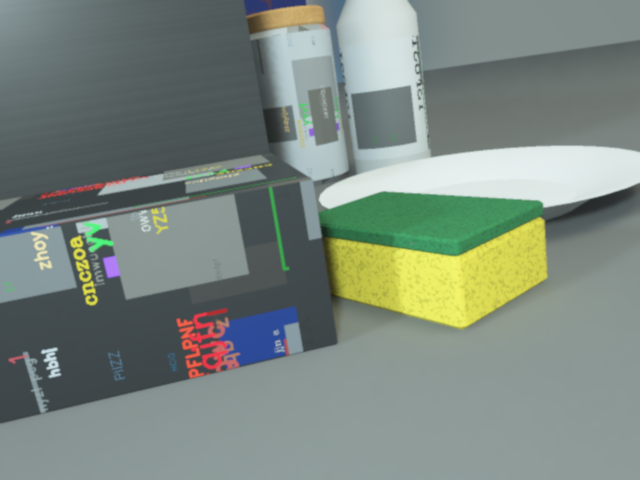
- true distance the jar at (299, 90) to the plate at (503, 176) (inches): 7.2
- the jar at (299, 90) depth value (inches): 20.0
- the sponge at (434, 253) distance to camera (inches): 8.3
- measured depth of the plate at (503, 176) (inches): 16.8
- pixel (436, 148) distance from the sponge at (434, 253) (inches): 17.9
- measured depth of pixel (18, 385) (inches): 7.7
